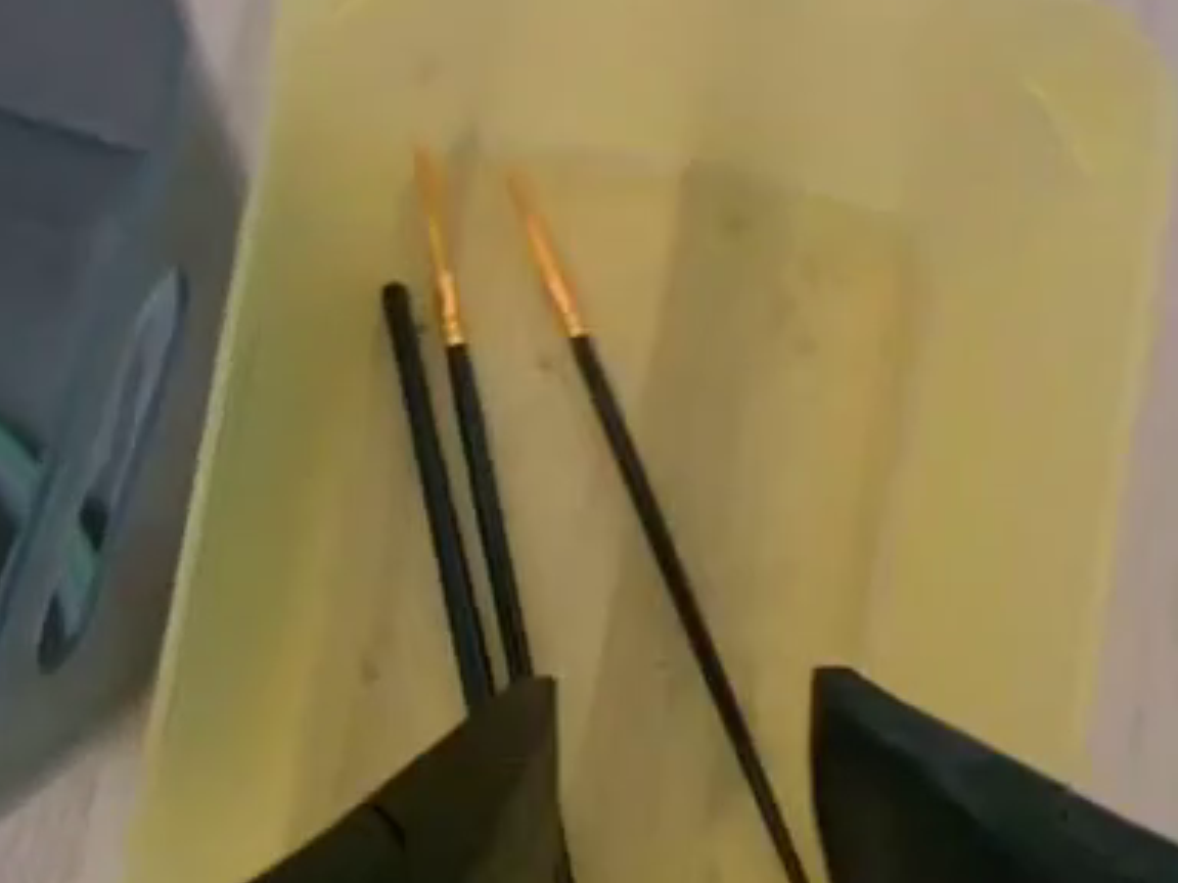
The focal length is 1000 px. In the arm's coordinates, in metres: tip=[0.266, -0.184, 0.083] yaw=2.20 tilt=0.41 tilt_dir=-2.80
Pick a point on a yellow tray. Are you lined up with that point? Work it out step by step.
Yellow tray: pixel (946, 338)
Going straight down, the gripper lands at: (582, 644)
Offset right in the image ≈ 0.077 m
Offset up in the image ≈ 0.063 m
Image right, in the arm's axes = (cos(yaw), sin(yaw)) = (cos(2.20), sin(2.20)) = (-0.589, 0.808)
Image up, in the arm's axes = (-sin(yaw), cos(yaw)) = (-0.808, -0.589)
Move = offset right · image right + offset up · image up = 0.077 · (-0.589, 0.808) + 0.063 · (-0.808, -0.589) = (-0.096, 0.025) m
Goal = tip + move = (0.266, -0.184) + (-0.096, 0.025) = (0.170, -0.159) m
Distance to move = √((-0.096)² + 0.025²) = 0.099 m
Lined up (within 0.02 m)? 0.099 ≥ 0.02, so no
